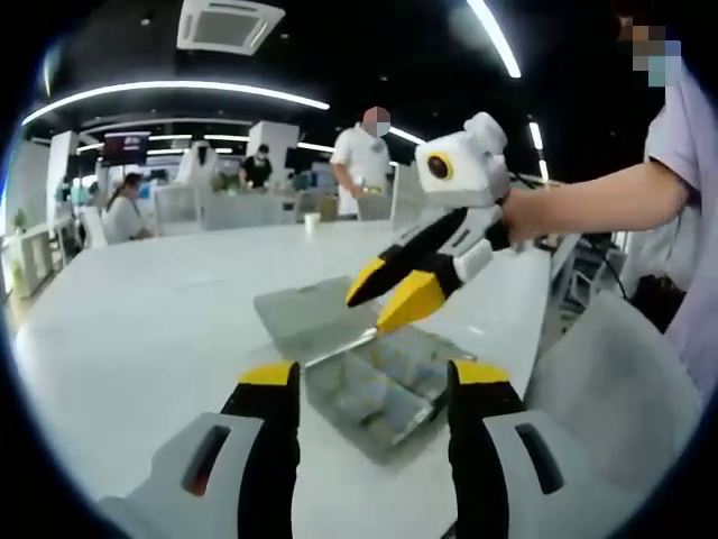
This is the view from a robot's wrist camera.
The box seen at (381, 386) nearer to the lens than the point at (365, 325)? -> yes
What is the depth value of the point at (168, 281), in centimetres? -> It's about 41.3 centimetres away.
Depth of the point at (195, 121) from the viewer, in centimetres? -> About 372.4 centimetres.
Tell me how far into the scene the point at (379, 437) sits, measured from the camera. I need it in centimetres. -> Around 18.4 centimetres.
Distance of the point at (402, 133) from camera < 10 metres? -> yes
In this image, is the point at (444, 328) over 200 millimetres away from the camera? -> yes
